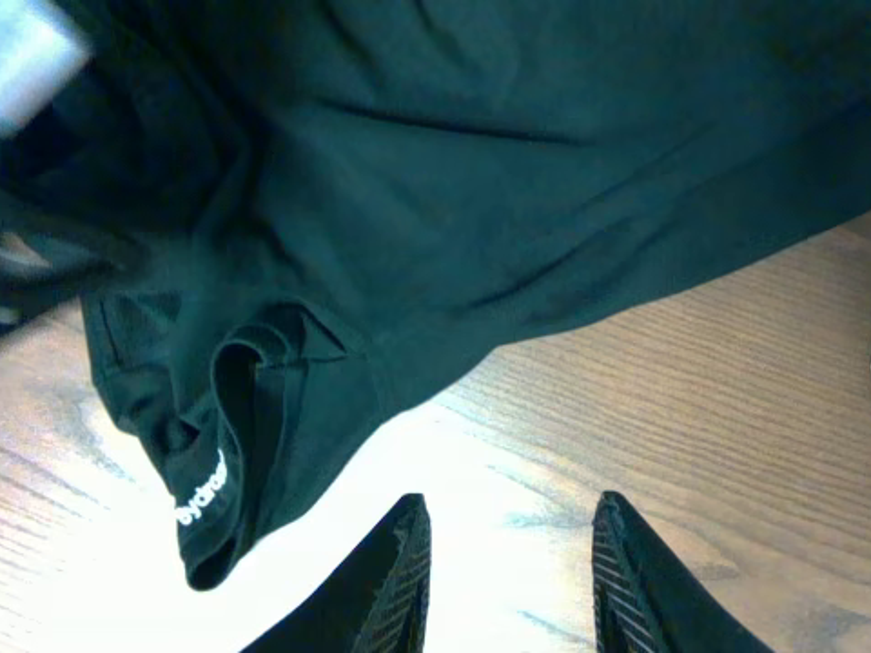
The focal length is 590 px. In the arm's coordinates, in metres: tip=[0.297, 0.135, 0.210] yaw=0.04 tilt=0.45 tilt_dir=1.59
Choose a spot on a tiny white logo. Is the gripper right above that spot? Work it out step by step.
Tiny white logo: pixel (187, 514)
Spot straight below the gripper: (508, 397)
Gap right in the image ≈ -0.163 m
Gap up in the image ≈ -0.059 m
Image right, in the arm's axes = (cos(yaw), sin(yaw)) = (cos(0.04), sin(0.04)) = (0.999, 0.040)
Image up, in the arm's axes = (-sin(yaw), cos(yaw)) = (-0.040, 0.999)
Move = gap right * image right + gap up * image up = -0.163 * (0.999, 0.040) + (-0.059) * (-0.040, 0.999) = (-0.160, -0.065) m
Goal = tip + move = (0.297, 0.135) + (-0.160, -0.065) = (0.137, 0.070) m
Length of the move = sqrt((-0.160)^2 + (-0.065)^2) = 0.173 m
Lined up (within 0.02 m)? 0.173 >= 0.02, so no
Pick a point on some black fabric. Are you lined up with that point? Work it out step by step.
Black fabric: pixel (405, 182)
Spot straight below the gripper: (508, 397)
Gap right in the image ≈ -0.055 m
Gap up in the image ≈ 0.114 m
Image right, in the arm's axes = (cos(yaw), sin(yaw)) = (cos(0.04), sin(0.04)) = (0.999, 0.040)
Image up, in the arm's axes = (-sin(yaw), cos(yaw)) = (-0.040, 0.999)
Move = gap right * image right + gap up * image up = -0.055 * (0.999, 0.040) + 0.114 * (-0.040, 0.999) = (-0.060, 0.112) m
Goal = tip + move = (0.297, 0.135) + (-0.060, 0.112) = (0.237, 0.247) m
Length of the move = sqrt((-0.060)^2 + 0.112^2) = 0.127 m
Lined up (within 0.02 m)? 0.127 >= 0.02, so no
